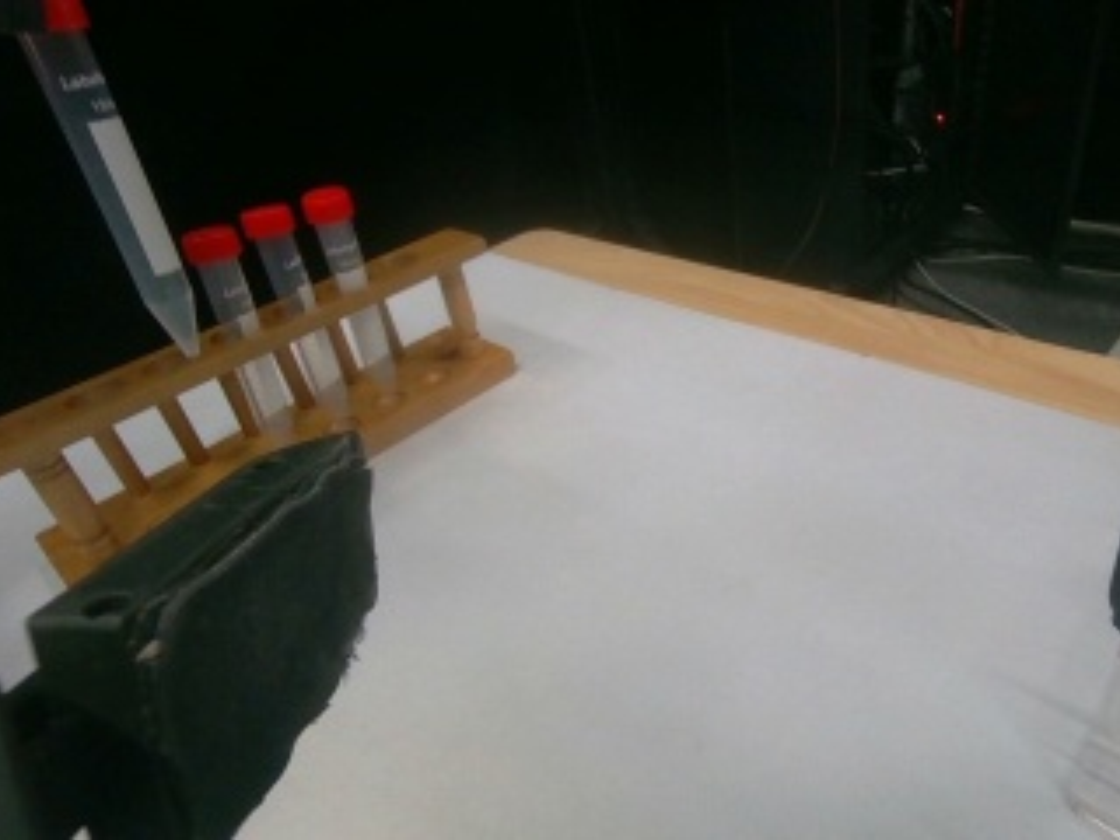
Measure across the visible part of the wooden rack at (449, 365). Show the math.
Actual span ≈ 21.6 cm
Edge pixels: (42, 497), (473, 313)
Span in the image = sqrt((473 - 42)^2 + (497 - 313)^2) = 469 px
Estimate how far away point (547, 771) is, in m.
0.245
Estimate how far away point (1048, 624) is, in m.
0.269
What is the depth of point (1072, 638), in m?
0.262
